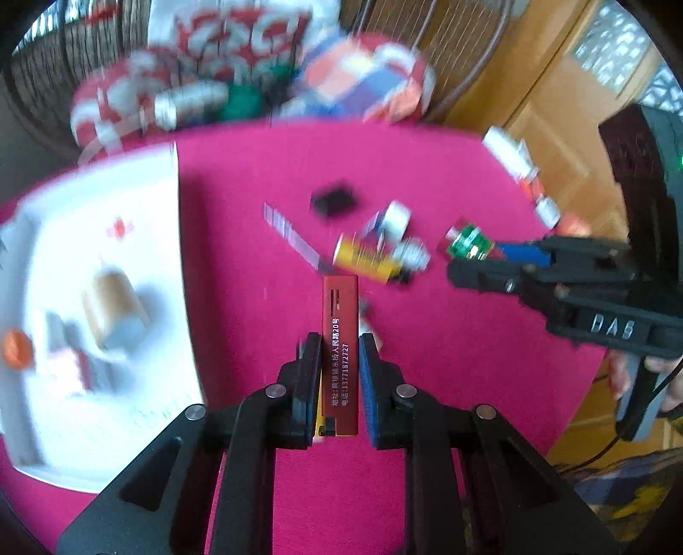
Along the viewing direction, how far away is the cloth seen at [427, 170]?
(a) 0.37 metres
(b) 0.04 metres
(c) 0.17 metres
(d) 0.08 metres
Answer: a
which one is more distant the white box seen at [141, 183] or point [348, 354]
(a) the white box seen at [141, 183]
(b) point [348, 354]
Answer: a
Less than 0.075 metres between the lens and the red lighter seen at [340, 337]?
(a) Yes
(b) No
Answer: b
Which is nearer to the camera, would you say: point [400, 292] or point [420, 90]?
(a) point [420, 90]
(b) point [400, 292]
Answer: b
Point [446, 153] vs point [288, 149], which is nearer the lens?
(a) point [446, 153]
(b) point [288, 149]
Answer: b
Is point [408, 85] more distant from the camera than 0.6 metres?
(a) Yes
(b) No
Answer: b
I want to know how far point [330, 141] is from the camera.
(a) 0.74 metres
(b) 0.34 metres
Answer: b
